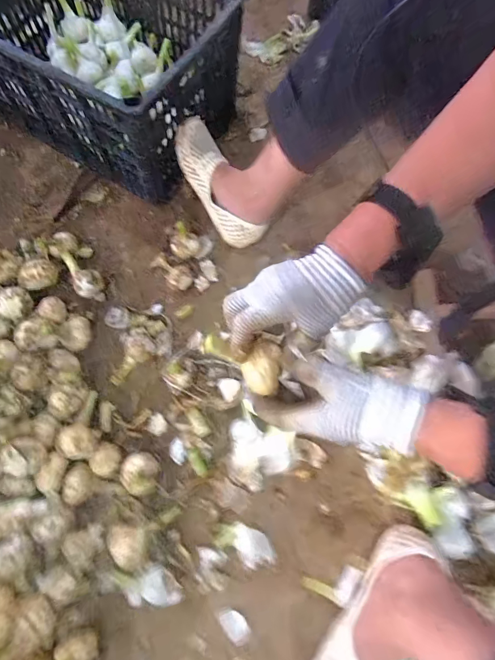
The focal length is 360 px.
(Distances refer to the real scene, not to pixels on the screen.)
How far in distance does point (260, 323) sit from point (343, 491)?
1.090 ft

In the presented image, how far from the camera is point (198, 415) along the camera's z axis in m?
0.558

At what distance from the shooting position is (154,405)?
0.564 metres

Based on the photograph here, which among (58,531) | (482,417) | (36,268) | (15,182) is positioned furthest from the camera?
(15,182)

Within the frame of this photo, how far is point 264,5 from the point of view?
2.493 ft

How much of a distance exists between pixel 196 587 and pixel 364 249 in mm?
478

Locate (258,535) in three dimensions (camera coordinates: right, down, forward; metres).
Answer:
(0.012, 0.268, 0.517)

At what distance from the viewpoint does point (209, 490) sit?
0.538m

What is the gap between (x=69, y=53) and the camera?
59.2 centimetres

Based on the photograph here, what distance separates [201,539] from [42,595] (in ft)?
0.668

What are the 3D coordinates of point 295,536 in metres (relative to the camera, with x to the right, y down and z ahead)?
(0.061, 0.271, 0.523)

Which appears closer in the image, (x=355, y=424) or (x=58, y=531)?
(x=355, y=424)

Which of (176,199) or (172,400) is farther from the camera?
(176,199)

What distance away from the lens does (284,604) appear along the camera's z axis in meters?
0.507

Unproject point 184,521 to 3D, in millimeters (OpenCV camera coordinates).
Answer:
(-90, 261, 528)

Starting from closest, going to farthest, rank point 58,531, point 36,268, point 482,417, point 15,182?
point 482,417 → point 58,531 → point 36,268 → point 15,182

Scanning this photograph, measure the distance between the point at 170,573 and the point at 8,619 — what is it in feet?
0.614

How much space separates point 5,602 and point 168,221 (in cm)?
57.8

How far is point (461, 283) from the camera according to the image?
65.2 cm

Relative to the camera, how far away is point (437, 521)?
0.508m

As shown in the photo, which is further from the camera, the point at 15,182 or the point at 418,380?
the point at 15,182

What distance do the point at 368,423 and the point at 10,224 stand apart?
66.7 centimetres

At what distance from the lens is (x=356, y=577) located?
1.704ft
